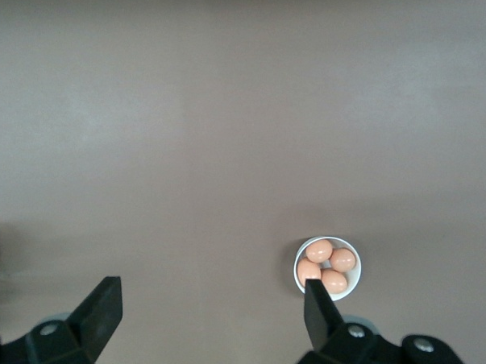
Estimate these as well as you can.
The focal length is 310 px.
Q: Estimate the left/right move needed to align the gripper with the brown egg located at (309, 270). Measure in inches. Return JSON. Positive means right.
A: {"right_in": 5.5}
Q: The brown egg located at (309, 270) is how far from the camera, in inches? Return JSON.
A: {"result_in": 21.3}
